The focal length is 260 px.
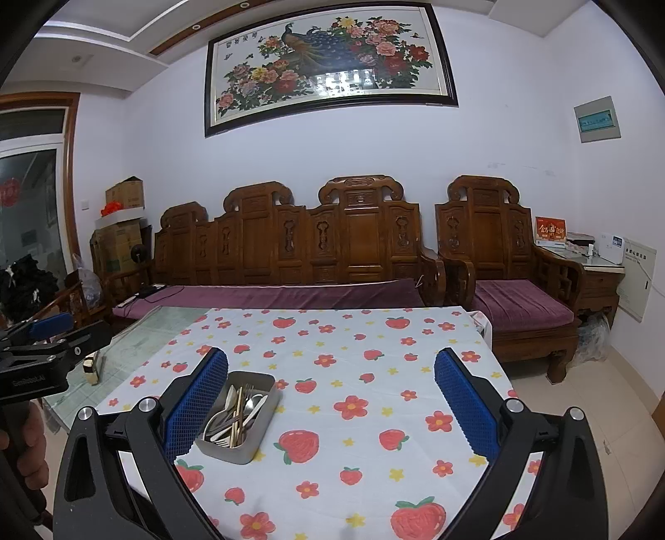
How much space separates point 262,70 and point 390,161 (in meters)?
1.178

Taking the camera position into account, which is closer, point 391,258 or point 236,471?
point 236,471

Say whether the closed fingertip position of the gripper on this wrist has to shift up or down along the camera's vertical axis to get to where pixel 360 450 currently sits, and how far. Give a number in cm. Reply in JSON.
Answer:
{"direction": "down", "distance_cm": 25.9}

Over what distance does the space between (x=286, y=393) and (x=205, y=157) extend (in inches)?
72.71

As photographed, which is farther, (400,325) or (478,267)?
(478,267)

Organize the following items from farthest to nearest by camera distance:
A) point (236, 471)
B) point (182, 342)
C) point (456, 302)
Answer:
point (456, 302) > point (182, 342) > point (236, 471)

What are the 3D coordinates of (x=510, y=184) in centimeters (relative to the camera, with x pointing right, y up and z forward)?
(116.5, 62.5, 127.8)

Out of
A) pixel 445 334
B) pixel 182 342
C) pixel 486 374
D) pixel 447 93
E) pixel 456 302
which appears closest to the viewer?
pixel 486 374

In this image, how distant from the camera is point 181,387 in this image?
0.252 ft

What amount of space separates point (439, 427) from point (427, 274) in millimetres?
868

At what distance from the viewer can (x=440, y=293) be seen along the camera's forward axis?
36.50 inches

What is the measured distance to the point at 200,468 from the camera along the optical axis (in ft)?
1.046

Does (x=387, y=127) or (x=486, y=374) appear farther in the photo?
(x=387, y=127)

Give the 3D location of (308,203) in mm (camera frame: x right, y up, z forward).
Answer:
(-148, 500, 1609)

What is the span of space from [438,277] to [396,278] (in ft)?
1.870

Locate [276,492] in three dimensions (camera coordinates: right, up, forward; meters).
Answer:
(-0.086, -0.333, 0.293)

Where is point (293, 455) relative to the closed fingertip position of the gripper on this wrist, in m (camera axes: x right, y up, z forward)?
(-0.067, -0.269, 0.239)

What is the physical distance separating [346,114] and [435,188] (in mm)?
743

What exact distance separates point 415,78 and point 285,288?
5.315 feet

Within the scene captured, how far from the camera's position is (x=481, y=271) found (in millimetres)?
1399

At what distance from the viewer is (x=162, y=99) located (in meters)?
1.523

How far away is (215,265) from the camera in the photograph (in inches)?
68.37

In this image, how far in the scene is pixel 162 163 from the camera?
5.607ft

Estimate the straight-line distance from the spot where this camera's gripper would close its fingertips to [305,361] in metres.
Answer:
0.553

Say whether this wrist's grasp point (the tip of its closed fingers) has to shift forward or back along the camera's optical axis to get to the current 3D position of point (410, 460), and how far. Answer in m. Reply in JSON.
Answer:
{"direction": "forward", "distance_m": 0.205}

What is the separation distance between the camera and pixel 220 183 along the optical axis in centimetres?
167.7

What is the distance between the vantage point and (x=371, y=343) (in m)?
0.708
